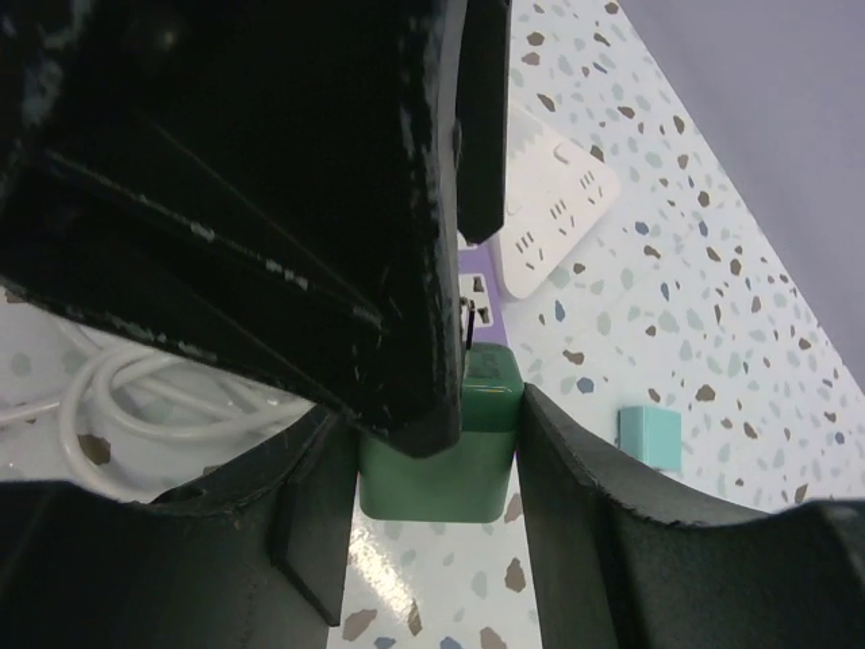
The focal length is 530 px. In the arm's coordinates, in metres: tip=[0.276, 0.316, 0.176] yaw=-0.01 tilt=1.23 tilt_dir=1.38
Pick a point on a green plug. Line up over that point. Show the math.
Green plug: pixel (457, 486)
Going straight down, the gripper lands at: (438, 396)
Error right in the picture ≈ 0.003 m
Error up in the picture ≈ -0.025 m
Picture right, in the arm's axes = (cos(yaw), sin(yaw)) = (cos(-0.01), sin(-0.01)) = (1.000, -0.010)
Picture up, in the arm's axes = (-sin(yaw), cos(yaw)) = (0.010, 1.000)
Move = error right · picture right + error up · picture up = 0.003 · (1.000, -0.010) + (-0.025) · (0.010, 1.000) = (0.003, -0.025) m
Target = tip + move = (0.276, 0.316) + (0.003, -0.025) = (0.279, 0.291) m
Length of the move = √(0.003² + (-0.025)²) = 0.025 m
Lined up before the move (within 0.02 m)? 0.025 ≥ 0.02, so no
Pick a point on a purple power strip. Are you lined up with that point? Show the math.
Purple power strip: pixel (476, 262)
Going straight down, the gripper lands at: (438, 396)
Error right in the picture ≈ 0.087 m
Error up in the picture ≈ 0.112 m
Picture right, in the arm's axes = (cos(yaw), sin(yaw)) = (cos(-0.01), sin(-0.01)) = (1.000, -0.010)
Picture up, in the arm's axes = (-sin(yaw), cos(yaw)) = (0.010, 1.000)
Move = error right · picture right + error up · picture up = 0.087 · (1.000, -0.010) + 0.112 · (0.010, 1.000) = (0.088, 0.111) m
Target = tip + move = (0.276, 0.316) + (0.088, 0.111) = (0.364, 0.427) m
Length of the move = √(0.088² + 0.111²) = 0.142 m
Lined up (within 0.02 m)? 0.142 ≥ 0.02, so no
